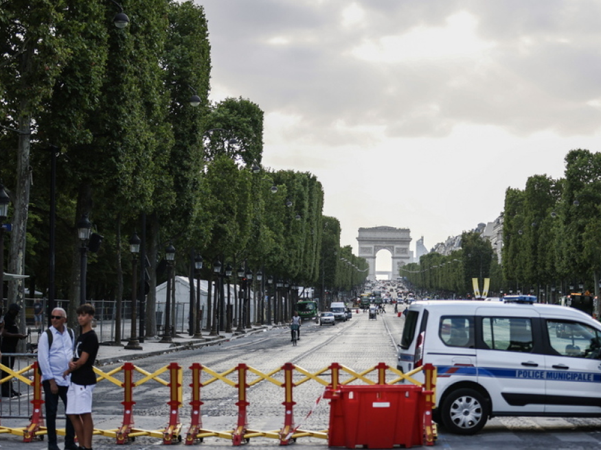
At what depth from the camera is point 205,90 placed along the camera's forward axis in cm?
5092

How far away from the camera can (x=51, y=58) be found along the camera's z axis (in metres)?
26.0

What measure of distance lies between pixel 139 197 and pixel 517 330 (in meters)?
23.2

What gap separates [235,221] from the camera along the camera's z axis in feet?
214

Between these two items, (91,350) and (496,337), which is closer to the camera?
(91,350)

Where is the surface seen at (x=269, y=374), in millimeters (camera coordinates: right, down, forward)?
(-482, 2329, 15954)

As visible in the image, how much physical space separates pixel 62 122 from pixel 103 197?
25.2 feet

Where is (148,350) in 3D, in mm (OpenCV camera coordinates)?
(-6325, 5224, 42725)

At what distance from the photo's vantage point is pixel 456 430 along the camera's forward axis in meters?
14.9

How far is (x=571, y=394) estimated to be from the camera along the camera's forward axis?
49.6 feet

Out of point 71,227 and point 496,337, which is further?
point 71,227

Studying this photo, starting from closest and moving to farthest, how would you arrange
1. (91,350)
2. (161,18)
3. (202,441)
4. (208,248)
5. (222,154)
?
(91,350) → (202,441) → (161,18) → (208,248) → (222,154)

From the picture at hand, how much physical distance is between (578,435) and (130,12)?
2488cm

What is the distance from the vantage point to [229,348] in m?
47.4

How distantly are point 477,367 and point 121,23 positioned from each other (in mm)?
19236

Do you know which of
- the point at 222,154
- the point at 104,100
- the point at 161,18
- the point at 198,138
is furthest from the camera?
the point at 222,154

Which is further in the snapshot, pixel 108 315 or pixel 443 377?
pixel 108 315

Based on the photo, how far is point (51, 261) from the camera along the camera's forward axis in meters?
30.2

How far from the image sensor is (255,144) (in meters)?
78.6

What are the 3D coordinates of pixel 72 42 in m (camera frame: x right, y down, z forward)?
(-6.07, -4.87, 27.31)

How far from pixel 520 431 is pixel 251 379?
1197cm

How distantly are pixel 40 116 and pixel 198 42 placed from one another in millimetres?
20874

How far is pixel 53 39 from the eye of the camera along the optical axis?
25690mm
